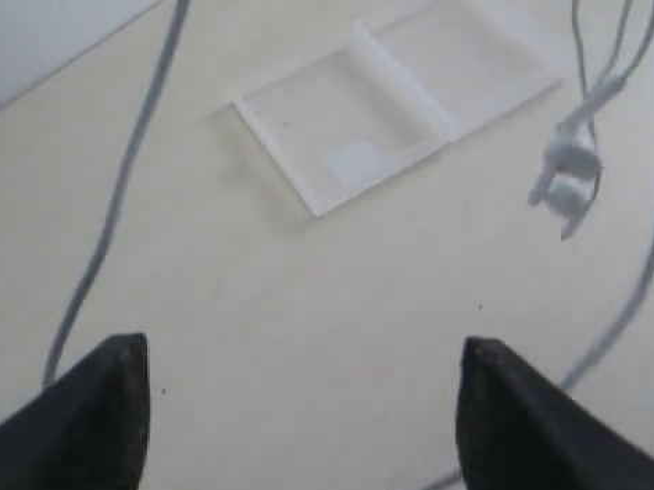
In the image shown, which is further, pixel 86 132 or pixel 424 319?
pixel 86 132

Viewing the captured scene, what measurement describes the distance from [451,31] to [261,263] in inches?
8.54

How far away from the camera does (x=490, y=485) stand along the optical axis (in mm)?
106

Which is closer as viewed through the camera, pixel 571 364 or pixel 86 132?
pixel 571 364

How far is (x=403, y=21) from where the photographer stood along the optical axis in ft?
1.543

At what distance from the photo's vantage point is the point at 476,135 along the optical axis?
0.413 metres

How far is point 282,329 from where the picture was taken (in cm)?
35.0

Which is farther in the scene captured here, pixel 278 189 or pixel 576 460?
pixel 278 189

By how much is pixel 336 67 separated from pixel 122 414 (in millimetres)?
376

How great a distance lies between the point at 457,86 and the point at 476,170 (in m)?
0.068

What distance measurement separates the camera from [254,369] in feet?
1.114

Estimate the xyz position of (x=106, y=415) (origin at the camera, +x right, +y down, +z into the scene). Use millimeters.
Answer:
(-31, 24, 97)

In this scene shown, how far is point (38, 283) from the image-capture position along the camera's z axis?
14.61 inches

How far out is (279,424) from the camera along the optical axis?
0.325 m

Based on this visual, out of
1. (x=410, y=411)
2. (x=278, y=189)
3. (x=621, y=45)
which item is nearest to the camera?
(x=410, y=411)

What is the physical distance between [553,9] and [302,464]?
344 millimetres

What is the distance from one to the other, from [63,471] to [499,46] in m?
0.428

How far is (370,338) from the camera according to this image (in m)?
0.346

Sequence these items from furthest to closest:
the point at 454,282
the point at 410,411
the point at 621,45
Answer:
the point at 621,45, the point at 454,282, the point at 410,411

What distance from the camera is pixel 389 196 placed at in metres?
0.392

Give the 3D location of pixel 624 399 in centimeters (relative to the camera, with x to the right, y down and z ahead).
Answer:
(13.6, 7.0, 32.6)

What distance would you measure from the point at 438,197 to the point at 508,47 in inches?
5.23

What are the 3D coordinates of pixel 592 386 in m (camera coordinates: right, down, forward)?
(0.123, 0.065, 0.330)
